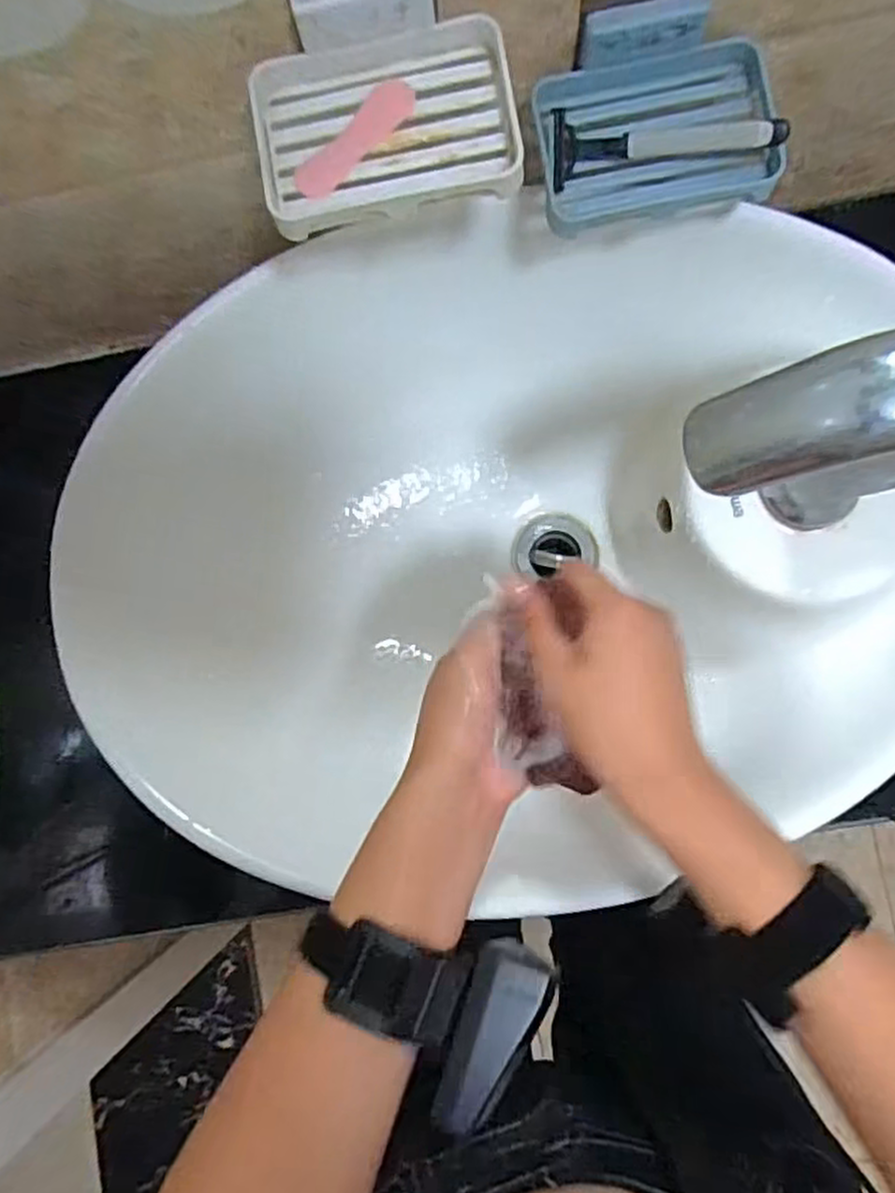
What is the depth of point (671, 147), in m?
0.392
